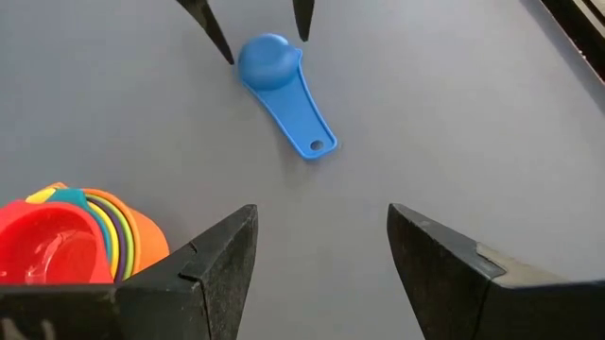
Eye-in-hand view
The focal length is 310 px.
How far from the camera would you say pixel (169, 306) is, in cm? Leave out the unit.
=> 4.9
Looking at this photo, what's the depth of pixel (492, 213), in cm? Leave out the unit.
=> 21.6
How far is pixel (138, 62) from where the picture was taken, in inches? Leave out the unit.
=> 11.5
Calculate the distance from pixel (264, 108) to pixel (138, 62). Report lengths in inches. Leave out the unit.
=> 5.3
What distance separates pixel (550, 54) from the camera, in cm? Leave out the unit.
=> 26.3
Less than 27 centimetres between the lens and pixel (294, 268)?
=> Yep
